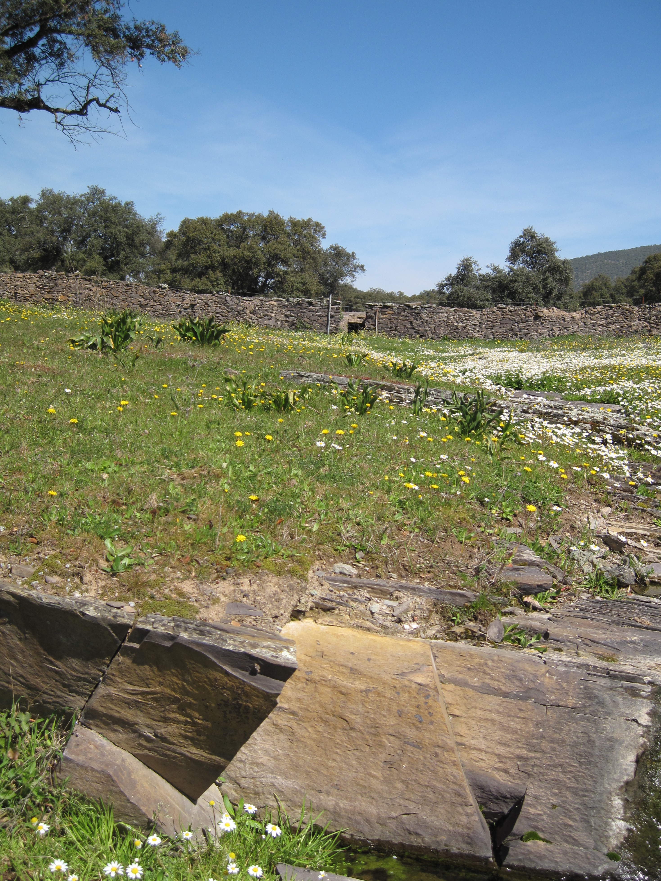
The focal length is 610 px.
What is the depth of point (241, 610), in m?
3.309
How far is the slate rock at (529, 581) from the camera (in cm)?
412.1
